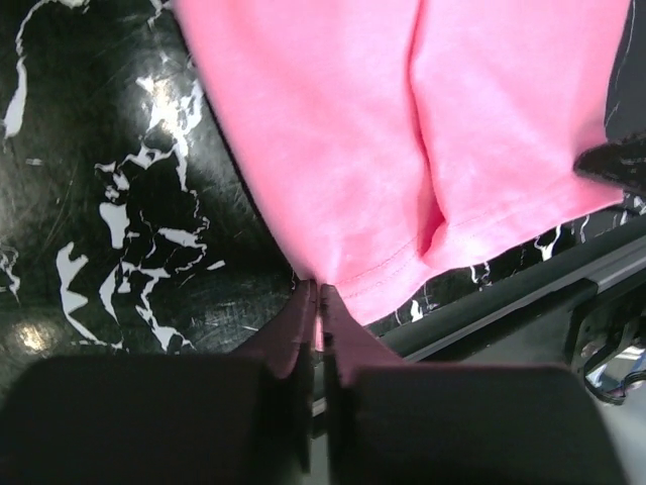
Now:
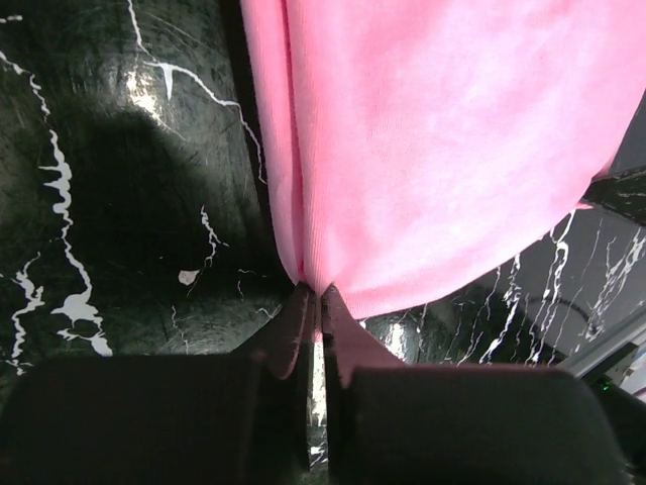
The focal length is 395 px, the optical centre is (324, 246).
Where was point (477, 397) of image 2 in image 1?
on the gripper
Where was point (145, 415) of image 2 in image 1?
on the gripper
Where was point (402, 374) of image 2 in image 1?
on the gripper
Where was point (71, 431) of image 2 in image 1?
on the gripper
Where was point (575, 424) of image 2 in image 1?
on the gripper
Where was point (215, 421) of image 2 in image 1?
on the gripper
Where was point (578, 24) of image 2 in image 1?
out of view
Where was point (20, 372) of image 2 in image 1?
on the gripper
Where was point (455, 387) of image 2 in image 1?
on the gripper
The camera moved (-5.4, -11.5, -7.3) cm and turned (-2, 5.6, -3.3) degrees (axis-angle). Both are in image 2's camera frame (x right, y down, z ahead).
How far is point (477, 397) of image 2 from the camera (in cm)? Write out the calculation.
In image 1: it moves with the camera, so can't triangulate
Depth ≈ 3.3 cm
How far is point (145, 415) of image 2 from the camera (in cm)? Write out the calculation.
In image 1: it moves with the camera, so can't triangulate
Depth ≈ 3.3 cm
